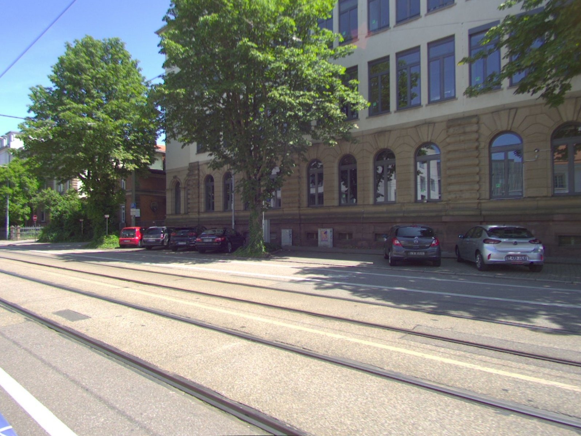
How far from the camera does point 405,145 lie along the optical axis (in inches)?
761

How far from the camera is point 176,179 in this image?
32.2 meters

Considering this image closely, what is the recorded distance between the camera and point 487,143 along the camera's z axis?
17.2 m

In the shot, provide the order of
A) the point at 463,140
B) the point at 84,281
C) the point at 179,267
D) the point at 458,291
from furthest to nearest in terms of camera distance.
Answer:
the point at 463,140
the point at 179,267
the point at 84,281
the point at 458,291

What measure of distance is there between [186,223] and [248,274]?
66.8ft

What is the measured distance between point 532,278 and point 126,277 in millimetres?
12412

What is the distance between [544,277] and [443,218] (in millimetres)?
7003

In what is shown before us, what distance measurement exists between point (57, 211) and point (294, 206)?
1002 inches

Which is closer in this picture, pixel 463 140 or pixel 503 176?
pixel 463 140

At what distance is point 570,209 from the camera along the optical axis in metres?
15.4

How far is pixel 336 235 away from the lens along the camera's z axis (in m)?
21.4

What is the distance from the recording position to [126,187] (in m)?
37.5

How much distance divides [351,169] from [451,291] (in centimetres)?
1336

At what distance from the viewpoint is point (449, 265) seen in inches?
576

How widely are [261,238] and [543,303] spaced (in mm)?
12102

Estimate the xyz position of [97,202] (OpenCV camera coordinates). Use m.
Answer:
(-14.66, -1.10, 26.46)

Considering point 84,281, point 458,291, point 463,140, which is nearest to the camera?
point 458,291

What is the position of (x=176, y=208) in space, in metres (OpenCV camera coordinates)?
(-10.67, -0.82, 33.04)

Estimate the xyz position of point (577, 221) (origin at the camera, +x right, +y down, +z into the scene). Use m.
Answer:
(11.15, 0.13, 15.08)

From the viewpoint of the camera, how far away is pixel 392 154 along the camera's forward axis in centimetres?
1976

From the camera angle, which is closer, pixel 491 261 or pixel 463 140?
pixel 491 261

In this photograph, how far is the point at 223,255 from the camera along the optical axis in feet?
69.7

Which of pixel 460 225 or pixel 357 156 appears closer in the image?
pixel 460 225
